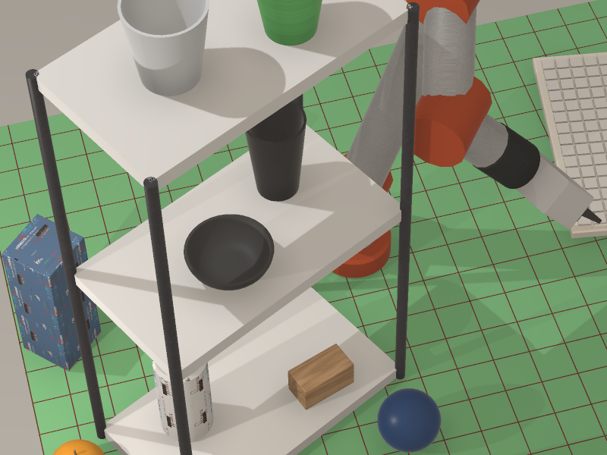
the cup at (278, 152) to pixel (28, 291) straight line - 0.40 metres
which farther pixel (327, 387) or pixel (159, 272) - pixel (327, 387)
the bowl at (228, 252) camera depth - 2.00 metres
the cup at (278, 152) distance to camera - 1.96 metres
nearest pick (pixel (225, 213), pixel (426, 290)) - pixel (225, 213)
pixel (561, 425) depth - 2.24 metres
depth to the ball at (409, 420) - 2.17 metres
